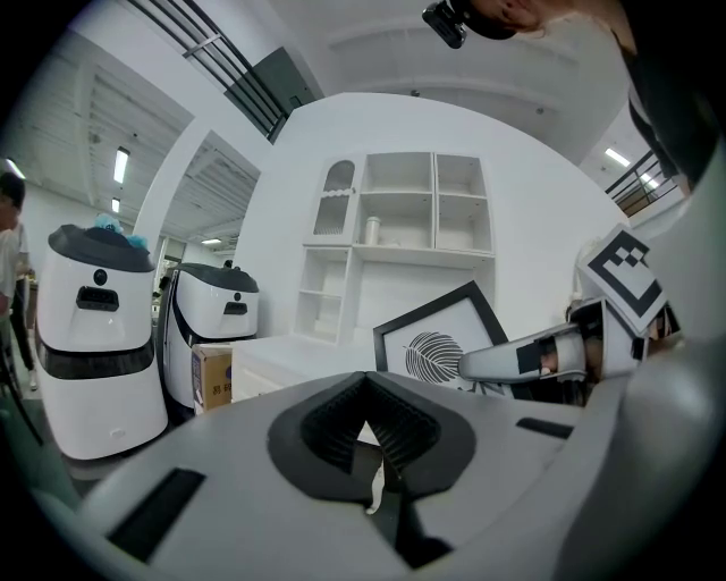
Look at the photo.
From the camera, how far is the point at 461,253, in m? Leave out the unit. 0.703
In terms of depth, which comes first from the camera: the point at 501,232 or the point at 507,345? point at 507,345
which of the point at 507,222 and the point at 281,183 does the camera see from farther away point at 281,183
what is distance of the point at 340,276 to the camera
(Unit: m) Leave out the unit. 1.115
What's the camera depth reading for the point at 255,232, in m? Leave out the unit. 1.465
